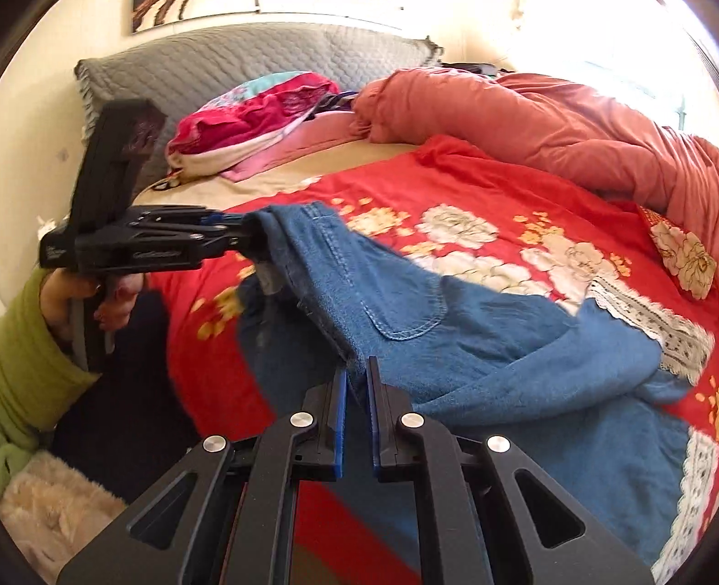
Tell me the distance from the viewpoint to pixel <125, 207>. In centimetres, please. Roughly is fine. 13 cm
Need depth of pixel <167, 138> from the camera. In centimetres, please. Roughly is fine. 68 cm
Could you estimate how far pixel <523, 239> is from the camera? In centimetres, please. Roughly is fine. 34 cm
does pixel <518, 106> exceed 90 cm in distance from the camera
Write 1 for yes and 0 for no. 0
